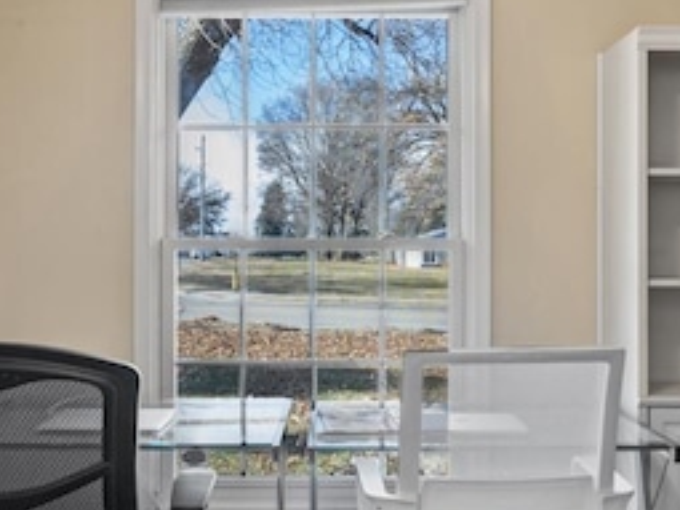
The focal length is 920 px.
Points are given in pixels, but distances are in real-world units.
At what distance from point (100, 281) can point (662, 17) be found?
6.73 ft

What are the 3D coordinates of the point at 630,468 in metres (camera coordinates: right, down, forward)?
(0.85, 0.63, 2.70)

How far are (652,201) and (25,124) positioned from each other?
2.07 m

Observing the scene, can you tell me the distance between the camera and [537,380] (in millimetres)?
1886

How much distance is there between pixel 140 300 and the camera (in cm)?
303

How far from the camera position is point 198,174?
3.14 m

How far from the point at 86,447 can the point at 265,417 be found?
0.89 meters

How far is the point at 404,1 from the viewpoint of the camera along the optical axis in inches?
122

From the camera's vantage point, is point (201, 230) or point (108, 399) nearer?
point (108, 399)

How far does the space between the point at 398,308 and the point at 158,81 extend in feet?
3.66

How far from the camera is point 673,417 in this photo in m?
2.71

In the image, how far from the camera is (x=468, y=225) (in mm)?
3113

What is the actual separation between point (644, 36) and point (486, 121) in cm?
55

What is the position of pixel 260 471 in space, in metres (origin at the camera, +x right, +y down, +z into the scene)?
(-0.27, 0.73, 3.07)

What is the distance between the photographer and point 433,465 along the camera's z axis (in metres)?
1.92

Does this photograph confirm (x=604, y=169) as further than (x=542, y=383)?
Yes

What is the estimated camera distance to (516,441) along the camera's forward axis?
1.91 meters

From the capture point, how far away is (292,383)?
10.2 ft

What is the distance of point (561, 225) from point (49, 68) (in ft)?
5.82

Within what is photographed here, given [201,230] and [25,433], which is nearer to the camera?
[25,433]

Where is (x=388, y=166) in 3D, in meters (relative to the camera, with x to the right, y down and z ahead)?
(0.16, -0.30, 3.14)
